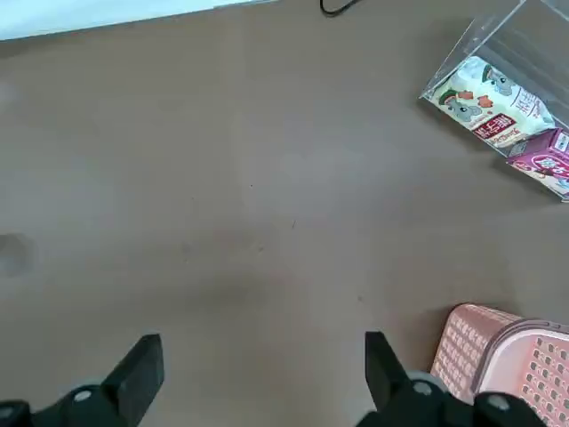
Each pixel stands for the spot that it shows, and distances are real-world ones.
Q1. Between pixel (298, 409) and pixel (298, 23), what's the distance?
A1. Straight line: 67.8 cm.

Q2. Give me the depth of pixel (156, 307).
A2. The depth is 61.0 cm.

Q3. How much is the distance from pixel (220, 408) to pixel (254, 315)?
A3. It comes to 18.4 cm.

Q4. What's the camera depth reading for pixel (254, 315)?
A4. About 61.0 cm from the camera.

